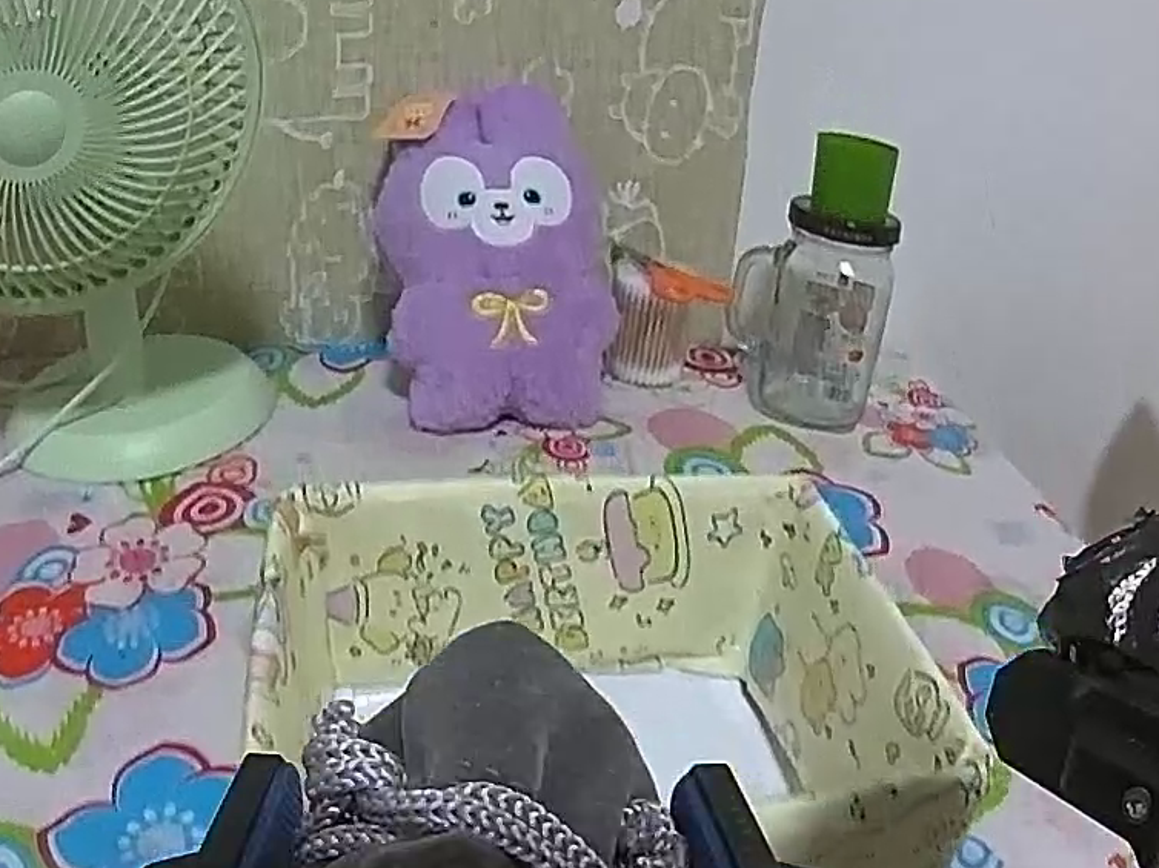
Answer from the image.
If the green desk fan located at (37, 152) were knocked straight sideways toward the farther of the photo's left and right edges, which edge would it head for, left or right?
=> Right
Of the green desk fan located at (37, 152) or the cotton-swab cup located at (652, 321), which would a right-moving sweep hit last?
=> The cotton-swab cup
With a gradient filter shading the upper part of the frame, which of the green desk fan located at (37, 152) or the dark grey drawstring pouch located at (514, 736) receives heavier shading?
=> The green desk fan
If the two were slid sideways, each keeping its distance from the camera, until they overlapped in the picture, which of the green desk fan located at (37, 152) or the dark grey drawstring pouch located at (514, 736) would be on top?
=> The dark grey drawstring pouch
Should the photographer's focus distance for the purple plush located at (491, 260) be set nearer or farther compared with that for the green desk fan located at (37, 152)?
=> Farther
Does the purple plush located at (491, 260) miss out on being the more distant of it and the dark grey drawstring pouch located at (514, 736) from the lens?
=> No
